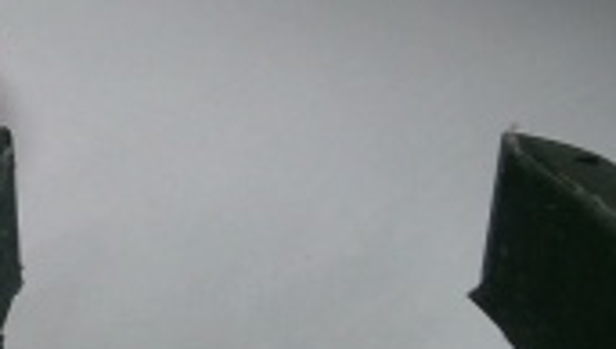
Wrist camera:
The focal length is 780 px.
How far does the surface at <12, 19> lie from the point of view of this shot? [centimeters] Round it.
That's 20 cm.
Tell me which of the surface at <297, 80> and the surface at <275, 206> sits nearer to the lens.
The surface at <275, 206> is in front.
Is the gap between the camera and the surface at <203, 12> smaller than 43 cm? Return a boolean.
True
